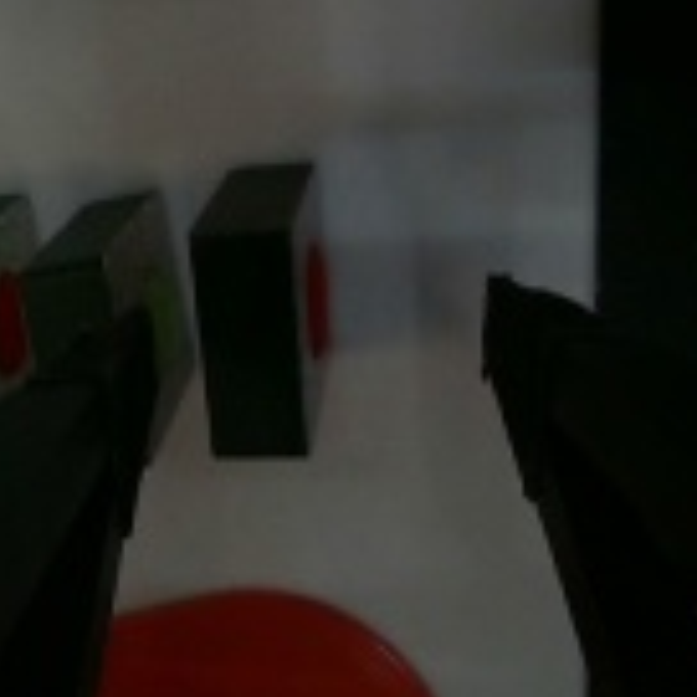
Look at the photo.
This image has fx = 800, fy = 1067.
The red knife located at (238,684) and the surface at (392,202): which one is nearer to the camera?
The surface at (392,202).
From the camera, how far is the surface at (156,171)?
Approximately 18.1 centimeters.
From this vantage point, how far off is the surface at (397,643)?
Approximately 21.8 centimeters.
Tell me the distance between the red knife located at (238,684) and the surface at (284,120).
Approximately 12.0 centimeters.
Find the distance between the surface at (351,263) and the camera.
Approximately 18.5 centimeters.
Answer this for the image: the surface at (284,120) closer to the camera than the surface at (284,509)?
Yes.
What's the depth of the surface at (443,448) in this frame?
Approximately 19.8 centimeters.
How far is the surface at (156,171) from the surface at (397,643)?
Approximately 11.1 centimeters.
